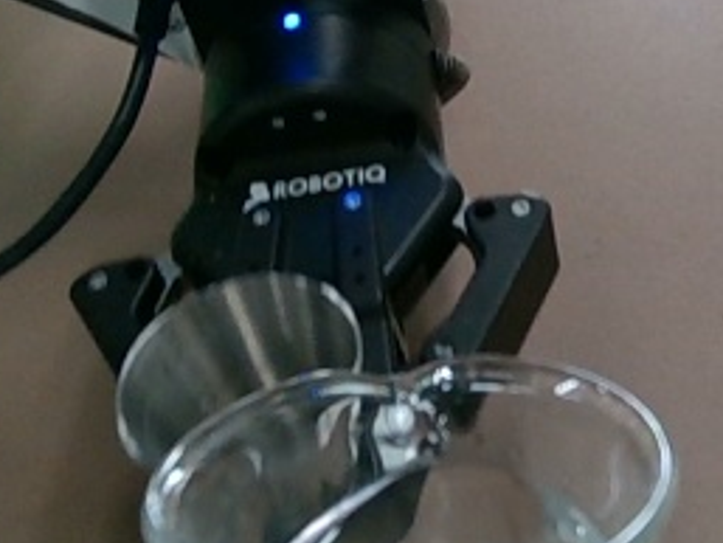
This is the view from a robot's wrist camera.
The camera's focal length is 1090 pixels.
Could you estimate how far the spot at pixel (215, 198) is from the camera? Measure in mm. 273
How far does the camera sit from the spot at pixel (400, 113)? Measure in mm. 268
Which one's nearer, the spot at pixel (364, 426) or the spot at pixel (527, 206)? spot at pixel (364, 426)
